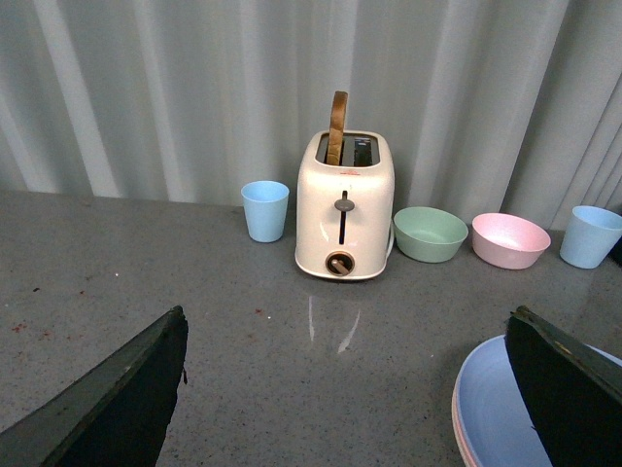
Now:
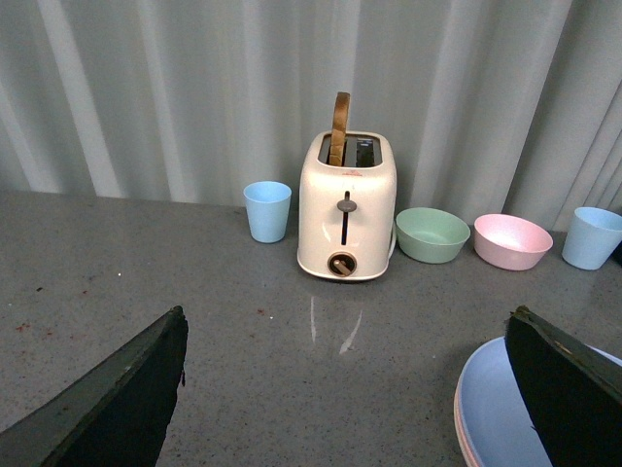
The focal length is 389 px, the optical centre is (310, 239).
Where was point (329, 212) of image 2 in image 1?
[327, 211]
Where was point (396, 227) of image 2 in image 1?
[393, 226]
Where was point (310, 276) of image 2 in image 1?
[308, 276]
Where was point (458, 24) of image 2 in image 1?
[455, 23]
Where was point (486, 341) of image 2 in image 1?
[484, 340]
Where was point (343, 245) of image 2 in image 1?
[341, 244]
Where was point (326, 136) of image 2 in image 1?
[323, 135]
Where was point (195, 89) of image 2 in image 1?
[193, 88]
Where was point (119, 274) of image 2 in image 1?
[116, 275]
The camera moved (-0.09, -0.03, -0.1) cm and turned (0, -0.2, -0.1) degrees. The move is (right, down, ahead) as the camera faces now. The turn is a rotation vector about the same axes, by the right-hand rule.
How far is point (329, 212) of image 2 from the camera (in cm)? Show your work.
Same point in image 1: (327, 211)
Lens distortion: small
Without the rotation = (327, 211) rotated by (0, 0.2, 0.1) degrees = (328, 211)
Disparity in x = 328 - 329 = -1 px, too small to triangulate
Depth ≈ 49.4 cm
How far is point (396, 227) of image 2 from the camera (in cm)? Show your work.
Same point in image 1: (393, 226)
Lens distortion: small
Without the rotation = (393, 226) rotated by (0, 0.2, 0.1) degrees = (394, 226)
Disparity in x = 394 - 396 = -2 px, too small to triangulate
Depth ≈ 65.3 cm
